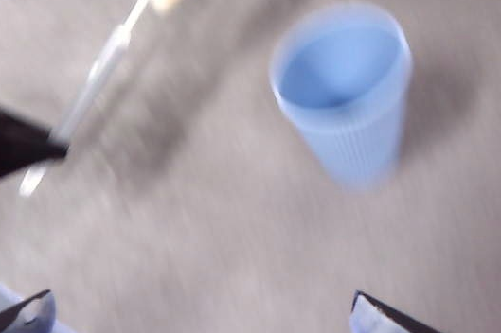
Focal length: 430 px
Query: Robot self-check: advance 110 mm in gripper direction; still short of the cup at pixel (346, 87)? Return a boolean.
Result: true
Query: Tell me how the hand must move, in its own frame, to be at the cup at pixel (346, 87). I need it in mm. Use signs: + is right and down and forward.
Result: [105, -49, 216]
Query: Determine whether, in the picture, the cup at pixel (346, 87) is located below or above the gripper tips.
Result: above
